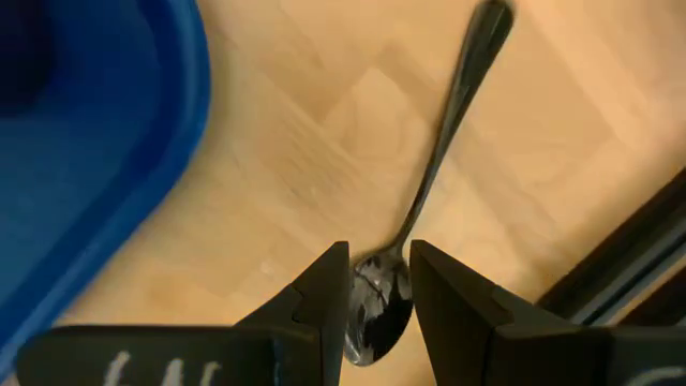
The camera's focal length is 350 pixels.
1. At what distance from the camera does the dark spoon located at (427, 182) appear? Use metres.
0.167 m.
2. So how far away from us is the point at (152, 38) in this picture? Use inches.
5.2 in.
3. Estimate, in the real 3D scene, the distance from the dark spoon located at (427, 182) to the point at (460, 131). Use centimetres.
2.9 cm.
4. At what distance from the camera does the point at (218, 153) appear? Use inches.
5.9 in.
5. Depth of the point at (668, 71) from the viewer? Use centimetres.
16.8 cm.
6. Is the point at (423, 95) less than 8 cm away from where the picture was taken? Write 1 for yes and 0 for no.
0
